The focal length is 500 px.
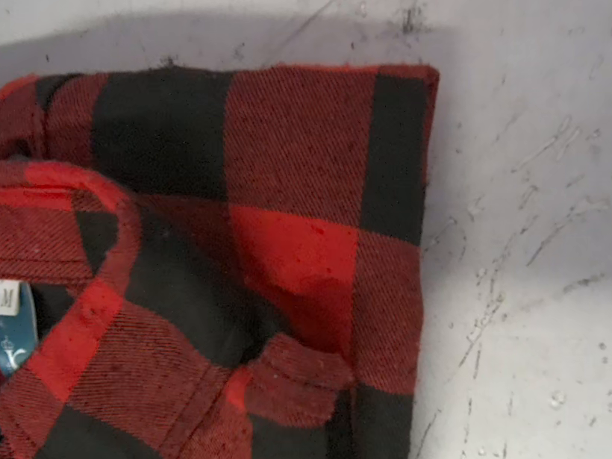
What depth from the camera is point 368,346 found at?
0.128 m

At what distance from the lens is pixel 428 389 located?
15.4cm

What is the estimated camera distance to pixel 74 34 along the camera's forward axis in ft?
0.691

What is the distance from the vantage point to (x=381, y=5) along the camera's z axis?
0.158 m

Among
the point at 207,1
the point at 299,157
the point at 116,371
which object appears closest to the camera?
the point at 299,157

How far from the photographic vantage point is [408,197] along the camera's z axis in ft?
0.401

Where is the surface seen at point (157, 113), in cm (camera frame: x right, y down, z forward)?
(-3.9, -2.8, 14.7)

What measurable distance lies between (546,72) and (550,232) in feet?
0.136

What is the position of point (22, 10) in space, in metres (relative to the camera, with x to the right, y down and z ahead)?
(-0.108, -0.078, 0.222)

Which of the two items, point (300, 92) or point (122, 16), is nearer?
point (300, 92)

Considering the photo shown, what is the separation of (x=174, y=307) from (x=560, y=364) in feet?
0.366

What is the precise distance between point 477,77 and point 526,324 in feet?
0.226

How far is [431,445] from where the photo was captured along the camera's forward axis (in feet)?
0.507

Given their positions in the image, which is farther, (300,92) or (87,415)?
(87,415)

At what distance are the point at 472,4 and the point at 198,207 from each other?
94mm

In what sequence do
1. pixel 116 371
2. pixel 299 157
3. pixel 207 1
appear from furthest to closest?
pixel 207 1 > pixel 116 371 > pixel 299 157

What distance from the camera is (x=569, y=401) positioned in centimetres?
13.6

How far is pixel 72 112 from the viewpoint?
16.3cm

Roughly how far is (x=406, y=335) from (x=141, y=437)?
8.9cm

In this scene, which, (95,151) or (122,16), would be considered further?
(122,16)

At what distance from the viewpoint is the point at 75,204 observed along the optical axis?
163 mm

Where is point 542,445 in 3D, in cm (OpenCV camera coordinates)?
(7.2, 6.1, 13.9)

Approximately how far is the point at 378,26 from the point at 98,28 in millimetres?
109
